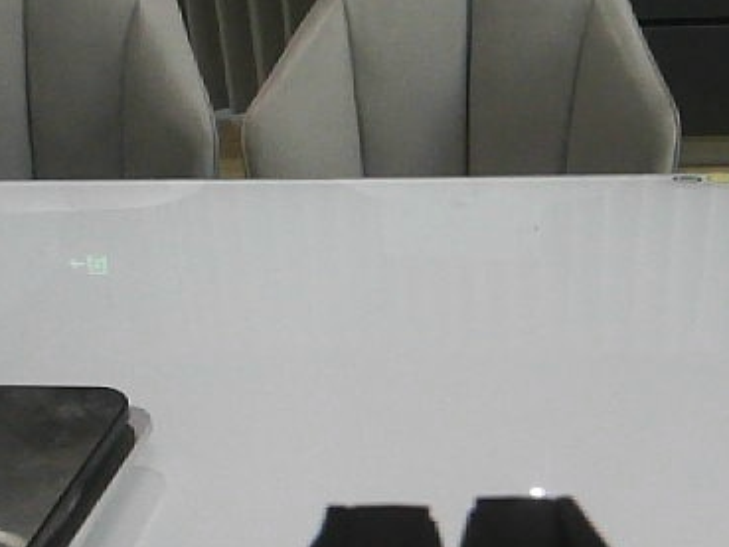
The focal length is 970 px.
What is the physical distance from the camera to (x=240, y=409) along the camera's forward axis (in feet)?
1.75

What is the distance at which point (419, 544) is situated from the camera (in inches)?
4.13

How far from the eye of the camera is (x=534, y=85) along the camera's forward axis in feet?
3.85

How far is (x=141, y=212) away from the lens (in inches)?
33.44

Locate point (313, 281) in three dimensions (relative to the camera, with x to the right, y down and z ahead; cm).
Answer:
(-3.6, 0.6, 69.5)

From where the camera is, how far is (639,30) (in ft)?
3.64

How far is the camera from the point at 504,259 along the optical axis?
71.5 centimetres

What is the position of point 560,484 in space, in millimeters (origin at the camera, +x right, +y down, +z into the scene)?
(93, 100, 453)

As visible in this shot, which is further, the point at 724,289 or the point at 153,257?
the point at 153,257

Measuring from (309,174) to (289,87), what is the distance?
103 millimetres

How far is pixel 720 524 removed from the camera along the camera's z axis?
420mm

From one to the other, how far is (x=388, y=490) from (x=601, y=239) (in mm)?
360

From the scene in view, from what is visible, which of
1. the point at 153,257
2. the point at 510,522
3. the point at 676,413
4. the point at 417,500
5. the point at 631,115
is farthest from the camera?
the point at 631,115

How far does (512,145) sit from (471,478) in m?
0.79

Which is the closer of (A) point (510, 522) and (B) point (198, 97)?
(A) point (510, 522)

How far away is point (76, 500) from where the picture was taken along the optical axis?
0.40m

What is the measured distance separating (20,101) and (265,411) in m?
0.90

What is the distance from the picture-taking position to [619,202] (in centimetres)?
82.5

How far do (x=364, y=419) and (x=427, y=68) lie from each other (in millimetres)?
776

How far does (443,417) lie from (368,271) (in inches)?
8.31

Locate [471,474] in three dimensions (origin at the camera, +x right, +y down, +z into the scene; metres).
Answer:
(0.052, 0.098, 0.465)

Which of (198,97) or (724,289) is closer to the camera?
(724,289)

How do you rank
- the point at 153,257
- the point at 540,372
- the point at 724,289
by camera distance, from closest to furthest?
1. the point at 540,372
2. the point at 724,289
3. the point at 153,257
